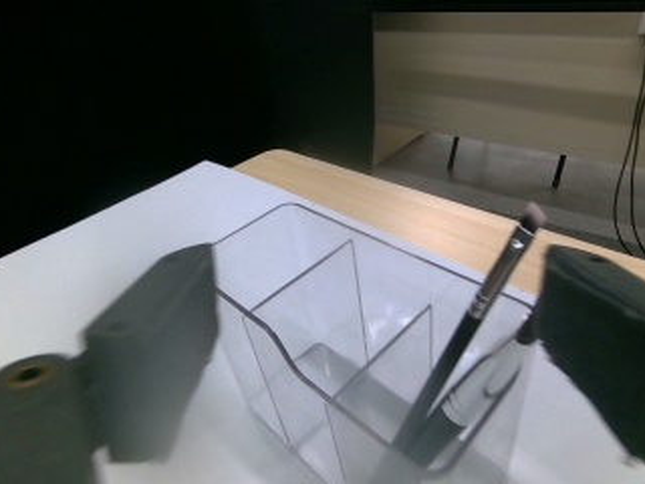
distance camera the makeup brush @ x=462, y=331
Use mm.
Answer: 130 mm from the camera.
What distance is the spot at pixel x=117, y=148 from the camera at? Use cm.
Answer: I'd say 76.7 cm.
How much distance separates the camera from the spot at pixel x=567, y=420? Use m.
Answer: It's about 0.204 m away.
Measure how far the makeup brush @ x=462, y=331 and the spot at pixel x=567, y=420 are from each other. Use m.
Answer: It's about 0.121 m.
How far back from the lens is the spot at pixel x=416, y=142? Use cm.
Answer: Somewhere near 208.0 cm.
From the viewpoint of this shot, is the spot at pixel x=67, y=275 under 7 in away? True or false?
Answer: false
